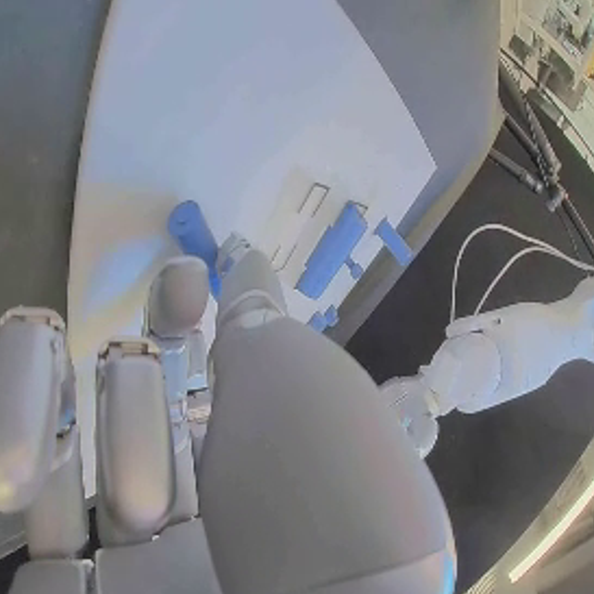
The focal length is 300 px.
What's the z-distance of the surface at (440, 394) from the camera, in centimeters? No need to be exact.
39
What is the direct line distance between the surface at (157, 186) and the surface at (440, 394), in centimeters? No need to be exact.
41
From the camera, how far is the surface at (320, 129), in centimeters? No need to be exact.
15
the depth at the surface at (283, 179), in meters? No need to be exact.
0.16
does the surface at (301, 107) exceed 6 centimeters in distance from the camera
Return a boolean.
True
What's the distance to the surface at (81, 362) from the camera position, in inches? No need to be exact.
5
